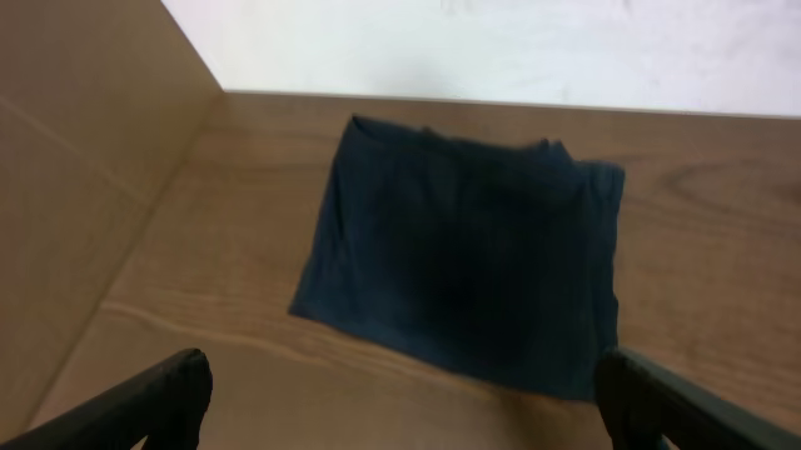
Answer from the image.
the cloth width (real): 279 mm
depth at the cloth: 384 mm
